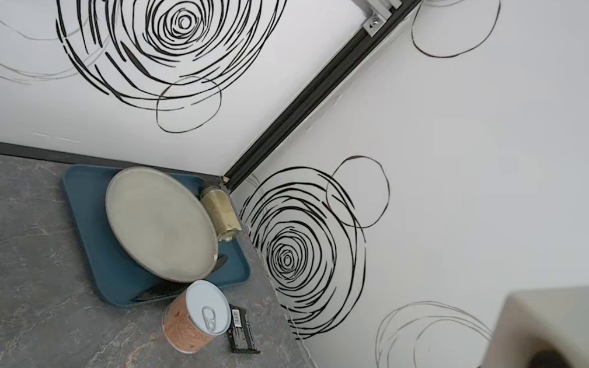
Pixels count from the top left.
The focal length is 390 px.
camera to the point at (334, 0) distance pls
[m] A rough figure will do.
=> Looks like 0.65 meters.
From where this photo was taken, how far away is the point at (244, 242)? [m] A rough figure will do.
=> 0.75 meters or so.
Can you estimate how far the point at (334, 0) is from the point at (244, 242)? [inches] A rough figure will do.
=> Approximately 16 inches.
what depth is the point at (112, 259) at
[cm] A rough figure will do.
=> It's about 49 centimeters away.
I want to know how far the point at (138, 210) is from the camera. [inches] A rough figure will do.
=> The point at (138, 210) sits about 23 inches away.
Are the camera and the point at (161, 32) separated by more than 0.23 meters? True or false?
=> True
